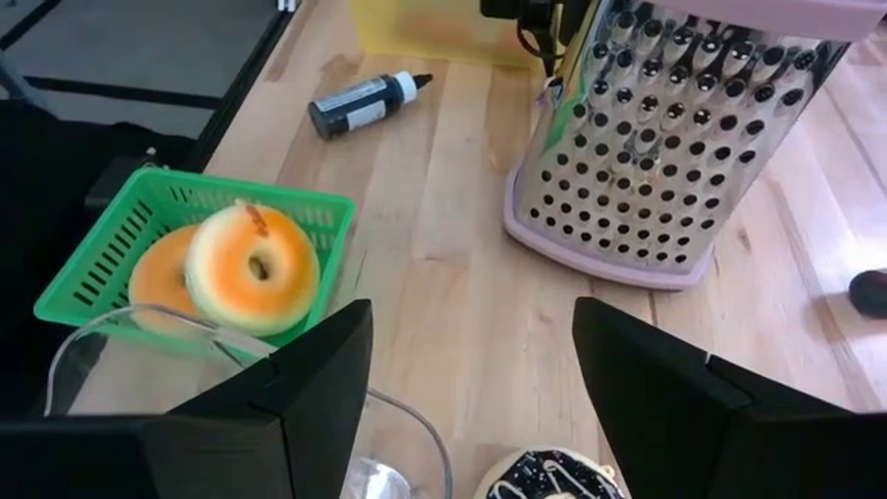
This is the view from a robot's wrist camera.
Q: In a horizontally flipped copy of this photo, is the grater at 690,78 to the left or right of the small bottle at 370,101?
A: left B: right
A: A
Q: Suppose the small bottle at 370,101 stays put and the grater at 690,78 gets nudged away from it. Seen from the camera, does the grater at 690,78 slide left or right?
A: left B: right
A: B
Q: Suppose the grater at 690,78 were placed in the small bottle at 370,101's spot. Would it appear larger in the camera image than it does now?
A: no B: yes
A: A
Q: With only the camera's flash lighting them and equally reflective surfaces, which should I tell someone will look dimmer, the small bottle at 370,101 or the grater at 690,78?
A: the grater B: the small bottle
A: B
